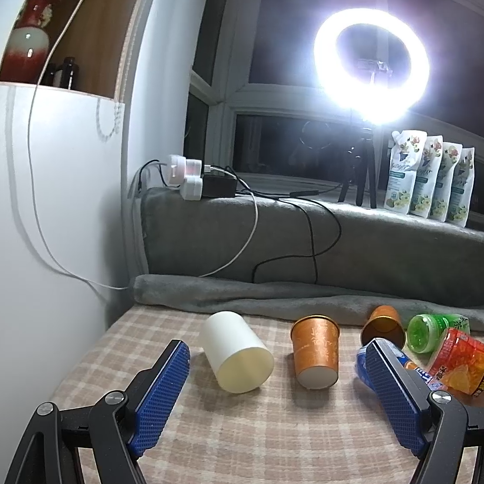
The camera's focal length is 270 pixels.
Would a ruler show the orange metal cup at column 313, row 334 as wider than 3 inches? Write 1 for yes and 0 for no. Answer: 0
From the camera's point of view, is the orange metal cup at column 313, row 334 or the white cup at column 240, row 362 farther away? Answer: orange metal cup
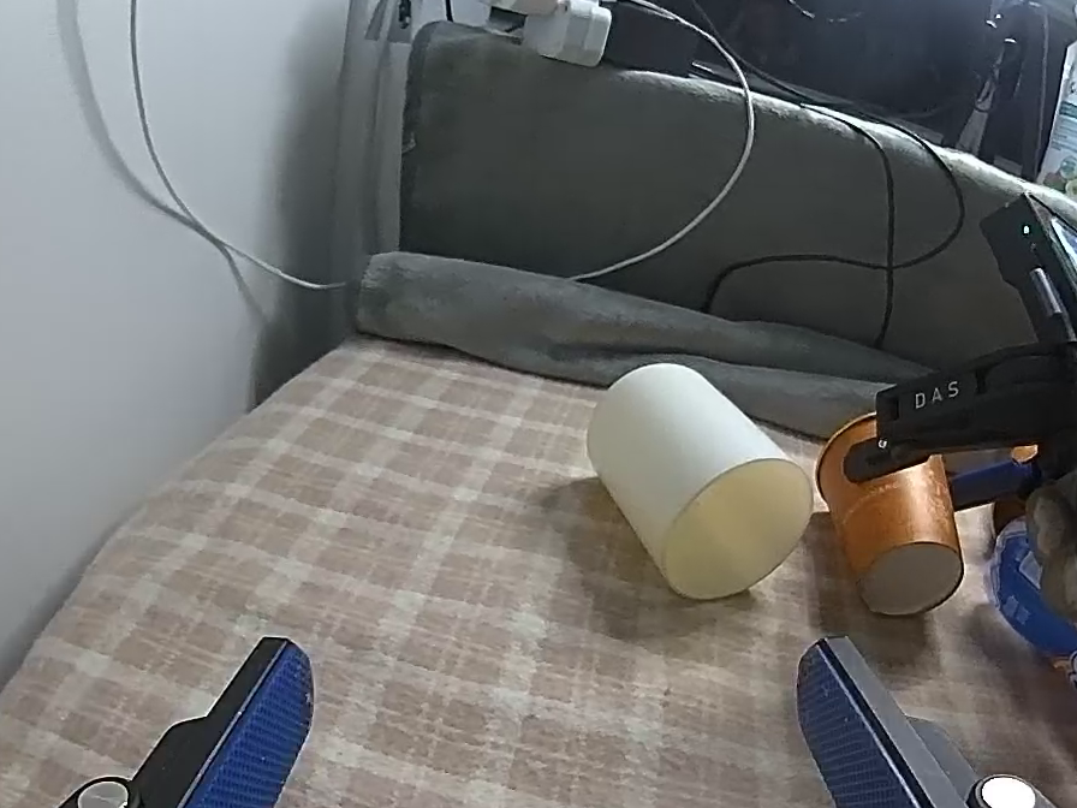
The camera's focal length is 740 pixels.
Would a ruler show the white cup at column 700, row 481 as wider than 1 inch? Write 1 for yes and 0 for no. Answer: 1
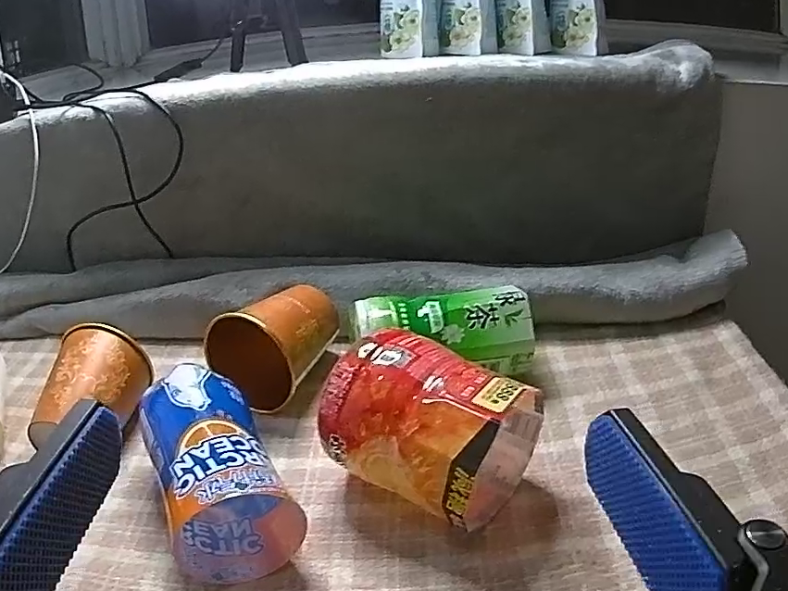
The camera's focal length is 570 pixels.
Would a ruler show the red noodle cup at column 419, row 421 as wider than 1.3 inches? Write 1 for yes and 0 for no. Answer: 1
